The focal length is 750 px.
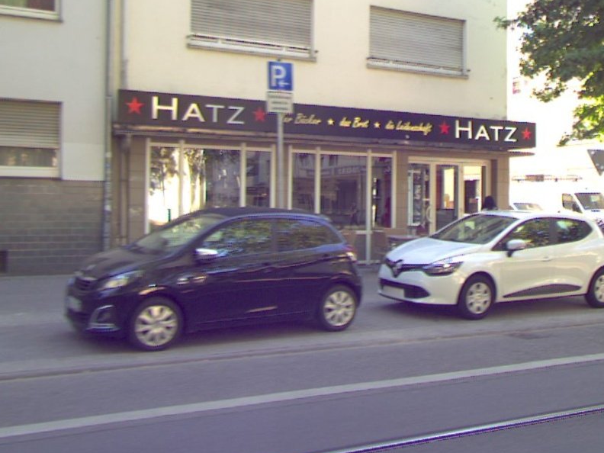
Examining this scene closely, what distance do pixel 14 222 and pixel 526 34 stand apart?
1116 centimetres

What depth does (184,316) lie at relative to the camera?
27.3 ft

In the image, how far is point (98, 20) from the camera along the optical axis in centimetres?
1431

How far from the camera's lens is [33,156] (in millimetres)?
14226

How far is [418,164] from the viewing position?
22046mm

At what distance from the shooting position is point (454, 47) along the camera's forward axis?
18.0 meters

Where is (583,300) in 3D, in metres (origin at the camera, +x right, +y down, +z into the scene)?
(4.42, 1.12, 11.50)

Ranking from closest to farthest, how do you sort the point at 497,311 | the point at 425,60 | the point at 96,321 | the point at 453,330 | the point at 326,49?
the point at 96,321 → the point at 453,330 → the point at 497,311 → the point at 326,49 → the point at 425,60

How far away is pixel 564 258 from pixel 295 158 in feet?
39.5

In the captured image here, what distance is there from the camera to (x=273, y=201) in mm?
15930

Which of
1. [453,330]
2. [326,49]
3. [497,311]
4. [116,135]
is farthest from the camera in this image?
[326,49]

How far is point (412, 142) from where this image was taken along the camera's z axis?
1683 centimetres

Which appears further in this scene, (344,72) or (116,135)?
(344,72)

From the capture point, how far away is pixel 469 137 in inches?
703

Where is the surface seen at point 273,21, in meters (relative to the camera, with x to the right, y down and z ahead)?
(-0.59, -4.20, 15.98)

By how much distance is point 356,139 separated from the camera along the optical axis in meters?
16.3

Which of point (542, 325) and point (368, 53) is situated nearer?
point (542, 325)

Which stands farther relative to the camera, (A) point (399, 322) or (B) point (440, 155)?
(B) point (440, 155)

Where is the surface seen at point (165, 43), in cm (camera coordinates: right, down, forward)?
(-267, -348, 1489)

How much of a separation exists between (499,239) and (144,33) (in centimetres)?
811

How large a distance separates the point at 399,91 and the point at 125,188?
6646mm

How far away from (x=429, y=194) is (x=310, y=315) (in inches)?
350

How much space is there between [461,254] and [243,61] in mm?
7279
